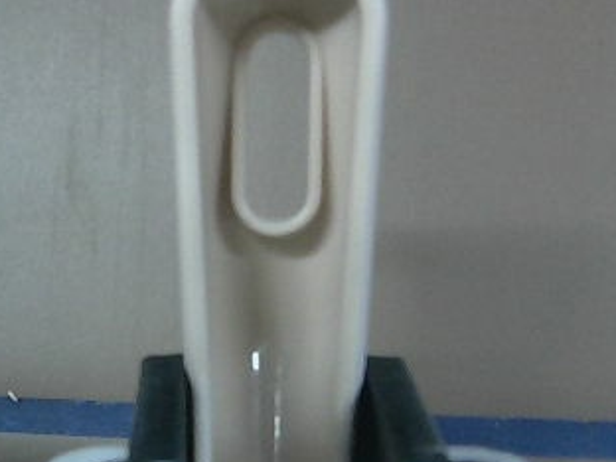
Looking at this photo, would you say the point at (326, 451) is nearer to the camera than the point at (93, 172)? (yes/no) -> Yes.
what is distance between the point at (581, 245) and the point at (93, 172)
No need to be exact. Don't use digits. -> One hundred thirty-five millimetres.
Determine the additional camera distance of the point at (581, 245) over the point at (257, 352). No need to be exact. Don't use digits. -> Eighty-six millimetres.
